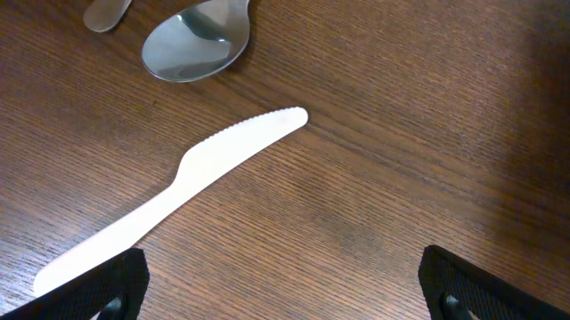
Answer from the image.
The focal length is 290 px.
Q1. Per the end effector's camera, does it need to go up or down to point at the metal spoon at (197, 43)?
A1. Up

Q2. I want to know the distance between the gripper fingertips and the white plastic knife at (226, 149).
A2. Approximately 8.3 centimeters

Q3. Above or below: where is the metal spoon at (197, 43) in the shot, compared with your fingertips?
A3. Above

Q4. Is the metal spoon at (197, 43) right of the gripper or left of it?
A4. Left

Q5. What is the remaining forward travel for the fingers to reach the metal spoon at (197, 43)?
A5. Approximately 9.1 centimeters

